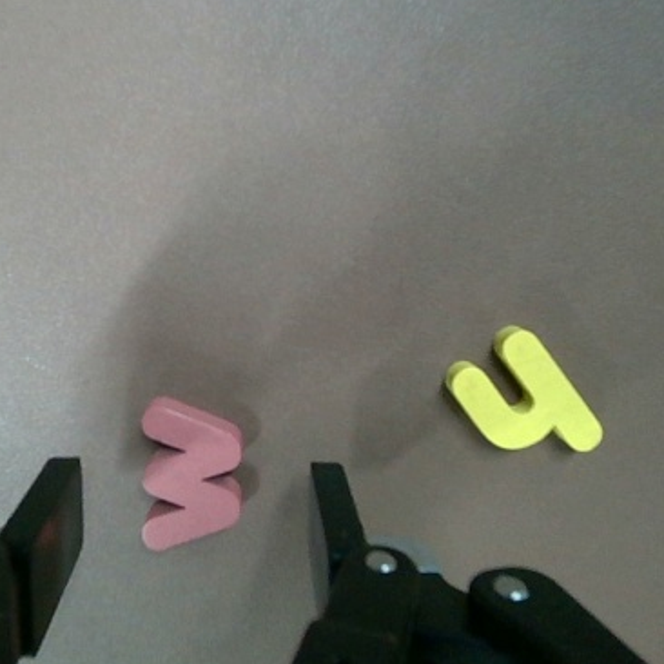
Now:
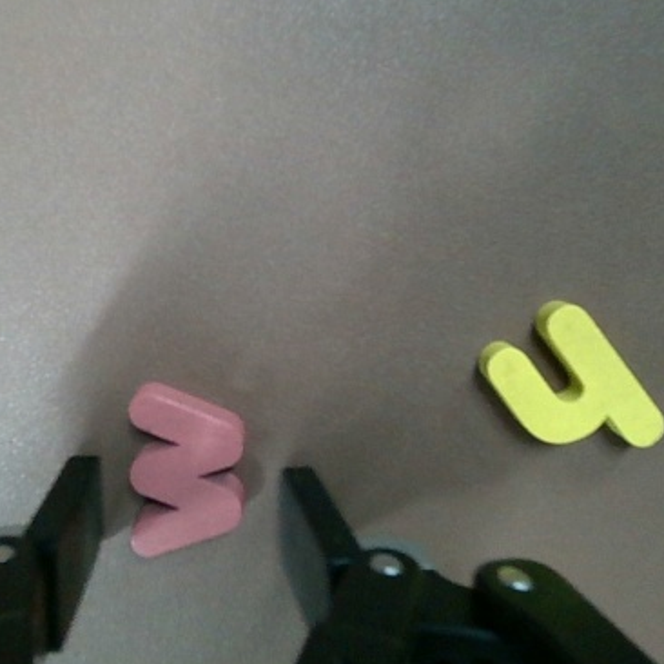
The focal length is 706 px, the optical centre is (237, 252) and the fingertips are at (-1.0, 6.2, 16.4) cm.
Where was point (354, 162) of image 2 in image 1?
[339, 205]
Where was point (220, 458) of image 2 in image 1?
[221, 463]
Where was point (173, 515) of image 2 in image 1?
[179, 513]
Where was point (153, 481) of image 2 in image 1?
[162, 484]
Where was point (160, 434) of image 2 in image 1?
[169, 443]
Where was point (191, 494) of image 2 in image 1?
[195, 495]
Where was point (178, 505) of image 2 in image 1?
[184, 504]
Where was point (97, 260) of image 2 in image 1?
[112, 289]
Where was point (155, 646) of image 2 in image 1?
[161, 629]
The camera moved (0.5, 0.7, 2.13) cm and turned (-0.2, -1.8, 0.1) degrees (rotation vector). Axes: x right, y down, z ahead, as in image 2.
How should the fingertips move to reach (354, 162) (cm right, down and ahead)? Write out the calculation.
Match in image 1: (339, 205)
Lens distortion: small
Corrected for the turn = (339, 205) rotated by (0.2, 1.8, -0.1) degrees = (362, 202)
Disparity in y = 202 − 162 = 40 px
Pixels from centre = 202 − 252 = -50 px
Depth = (focal length × move down − pixels from centre × move ahead) / disparity = (706 × 0.7 − (-50) × 2.13) / 40 = (494.2 − (-106.5)) / 40 = 600.7 / 40 = 15.0 cm
Right of the camera = (x − centre x) × depth / focal length = (354 − 237) × 15.0 / 706 = 2.5 cm
Down from the camera = (y − centre y) × depth / focal length = (162 − 252) × 15.0 / 706 = -1.9 cm
From the fingertips = (right, down, depth) − fingertips = (2.5, -1.9, 15.0) − (-1.0, 6.2, 16.4) = (3.5, -8.1, -1.4) cm
Between the fingers? no
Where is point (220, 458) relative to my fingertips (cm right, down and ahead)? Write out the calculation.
Match in image 1: (221, 463)
Lens distortion: small
Corrected for the turn = (221, 463) rotated by (0.2, 1.8, -0.1) degrees = (244, 460)
Disparity in x = 244 − 220 = 24 px
Pixels from centre = 244 − 237 = 7 px
Depth = (focal length × move right − pixels from centre × move ahead) / disparity = (706 × 0.5 − 7 × 2.13) / 24 = (353 − 14.91) / 24 = 338.09 / 24 = 14.1 cm
Right of the camera = (x − centre x) × depth / focal length = (220 − 237) × 14.1 / 706 = -0.3 cm
Down from the camera = (y − centre y) × depth / focal length = (458 − 252) × 14.1 / 706 = 4.1 cm
From the fingertips = (right, down, depth) − fingertips = (-0.3, 4.1, 14.1) − (-1.0, 6.2, 16.4) = (0.7, -2.1, -2.3) cm
Between the fingers? no
